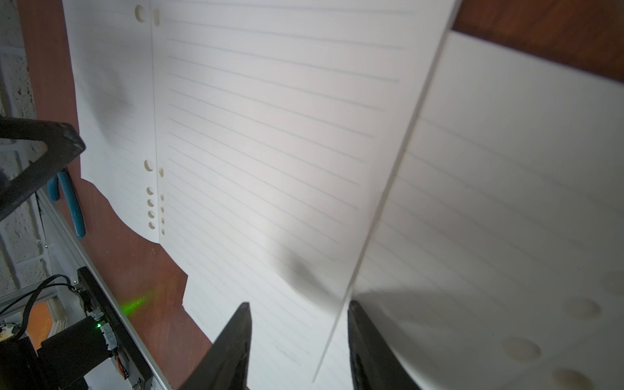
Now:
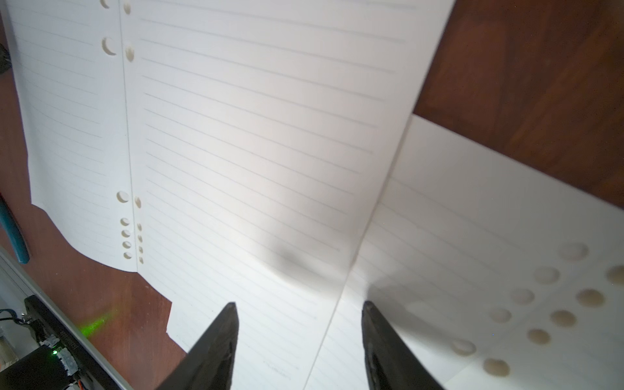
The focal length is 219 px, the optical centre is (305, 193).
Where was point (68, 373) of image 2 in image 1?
[108, 348]
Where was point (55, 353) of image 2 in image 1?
[98, 326]
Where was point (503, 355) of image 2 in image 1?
out of view
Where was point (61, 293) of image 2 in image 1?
[108, 269]
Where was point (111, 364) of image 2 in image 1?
[147, 347]
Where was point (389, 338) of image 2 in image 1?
on the gripper
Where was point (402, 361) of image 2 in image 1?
on the gripper
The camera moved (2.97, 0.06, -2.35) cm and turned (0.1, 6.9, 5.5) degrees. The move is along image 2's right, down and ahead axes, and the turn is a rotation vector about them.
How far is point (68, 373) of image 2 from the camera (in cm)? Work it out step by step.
In image 1: (108, 348)
Lens distortion: small, but non-square pixels can throw off triangulation
Estimated depth ≈ 28.2 cm
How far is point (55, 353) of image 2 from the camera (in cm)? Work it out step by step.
In image 1: (98, 326)
Lens distortion: small, but non-square pixels can throw off triangulation
Estimated depth ≈ 28.2 cm
